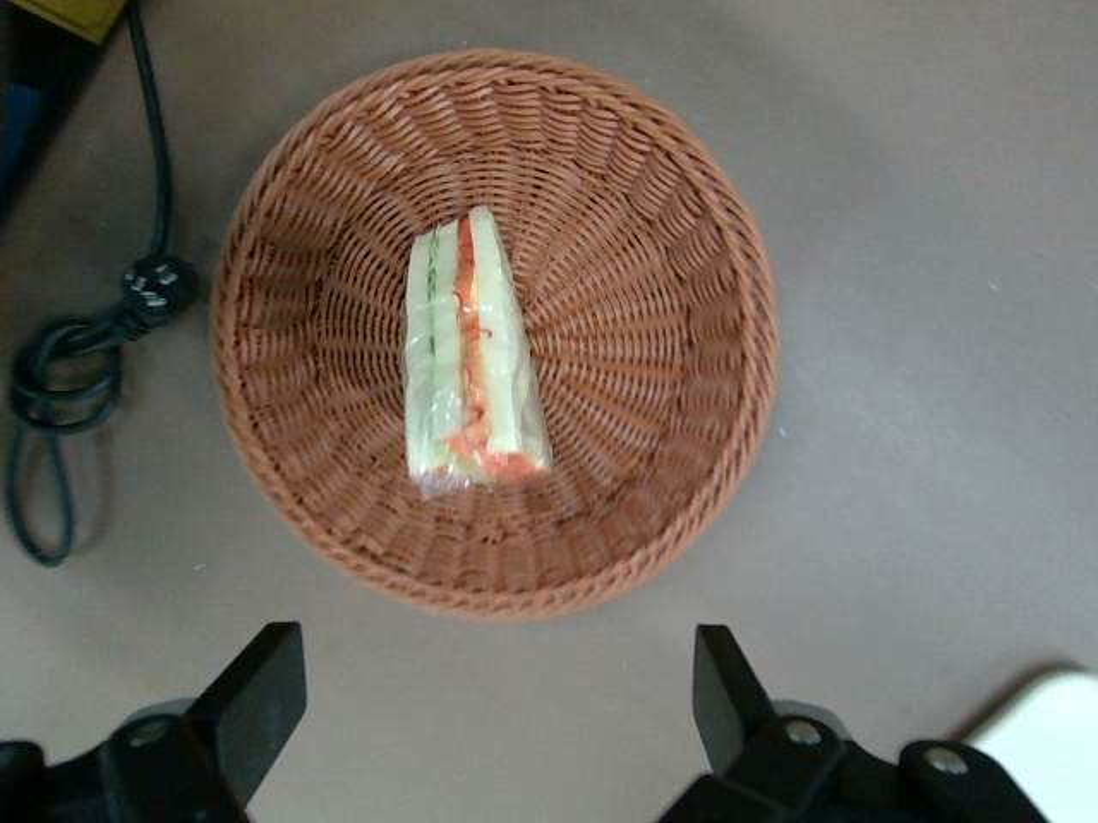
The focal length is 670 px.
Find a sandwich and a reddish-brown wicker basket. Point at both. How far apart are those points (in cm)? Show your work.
Sandwich: at (467, 359), depth ≈ 29.1 cm
Reddish-brown wicker basket: at (687, 431), depth ≈ 37.0 cm
Gap across the image ≈ 11.6 cm
Depth gap = 37.0 - 29.1 = 7.9 cm
Straight-line distance = sqrt(gap across the image^2 + depth gap^2) = sqrt(11.6^2 + 7.9^2) = 14.0 cm
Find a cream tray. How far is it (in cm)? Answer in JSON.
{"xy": [1050, 736], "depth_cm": 42.0}
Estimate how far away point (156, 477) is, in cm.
42.2
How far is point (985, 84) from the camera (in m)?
0.35
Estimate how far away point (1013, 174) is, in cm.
35.9
